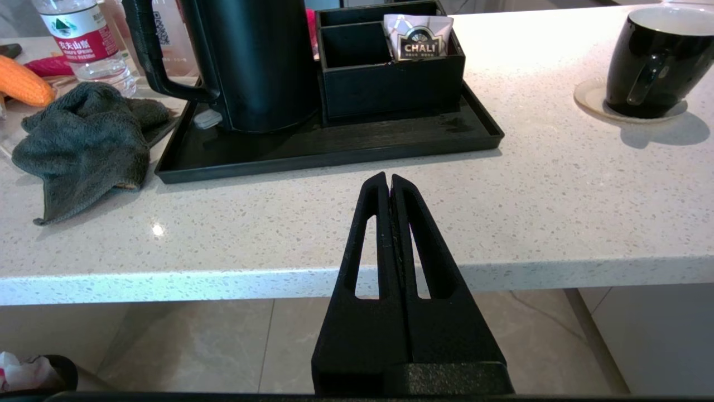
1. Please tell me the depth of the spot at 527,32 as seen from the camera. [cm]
61.0 cm
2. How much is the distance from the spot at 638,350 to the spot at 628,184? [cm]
75.5 cm
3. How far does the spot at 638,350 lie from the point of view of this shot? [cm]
84.6 cm
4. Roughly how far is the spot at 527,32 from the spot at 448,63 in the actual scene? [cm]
30.5 cm
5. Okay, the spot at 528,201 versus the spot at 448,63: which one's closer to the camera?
The spot at 528,201
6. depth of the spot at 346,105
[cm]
42.7 cm
